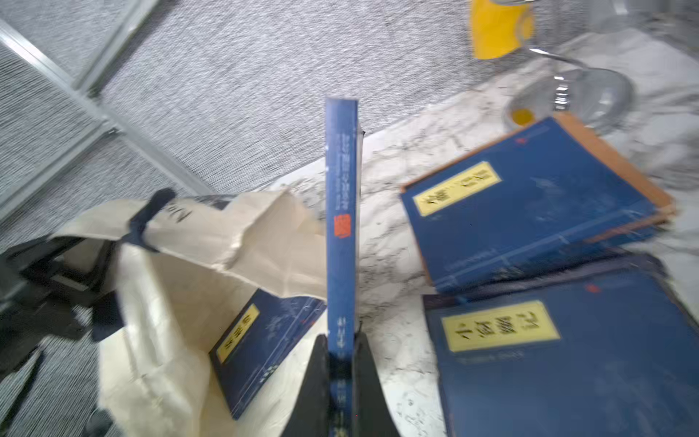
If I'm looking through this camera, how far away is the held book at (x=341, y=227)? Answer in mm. 73mm
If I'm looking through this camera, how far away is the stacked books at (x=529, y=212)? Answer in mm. 251mm
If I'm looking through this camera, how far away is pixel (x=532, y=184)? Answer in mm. 262mm
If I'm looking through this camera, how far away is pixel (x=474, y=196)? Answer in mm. 289mm
